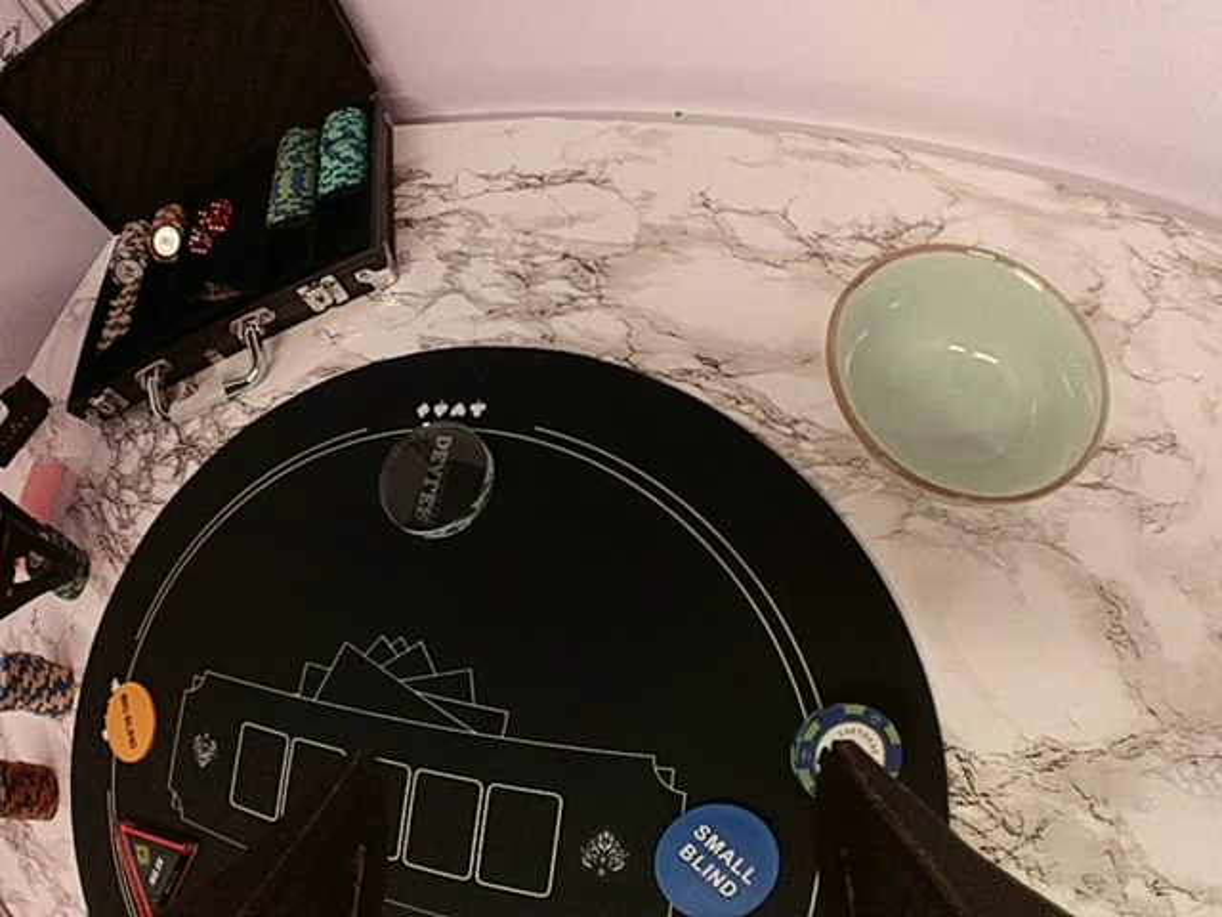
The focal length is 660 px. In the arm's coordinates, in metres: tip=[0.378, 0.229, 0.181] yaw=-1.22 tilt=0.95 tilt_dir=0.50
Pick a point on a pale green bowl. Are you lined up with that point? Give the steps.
Pale green bowl: at (969, 373)
Where the gripper would land if lowered straight down: (690, 775)
Error right in the picture ~ 0.140 m
Error up in the picture ~ 0.152 m
Picture right, in the arm's axes = (cos(yaw), sin(yaw)) = (cos(-1.22), sin(-1.22)) = (0.344, -0.939)
Picture up, in the arm's axes = (-sin(yaw), cos(yaw)) = (0.939, 0.344)
Move = error right * picture right + error up * picture up = 0.140 * (0.344, -0.939) + 0.152 * (0.939, 0.344) = (0.191, -0.079) m
Target = tip + move = (0.378, 0.229) + (0.191, -0.079) = (0.569, 0.150) m
Length of the move = sqrt(0.191**2 + (-0.079)**2) = 0.207 m
Lined up (within 0.02 m)? 0.207 >= 0.02, so no
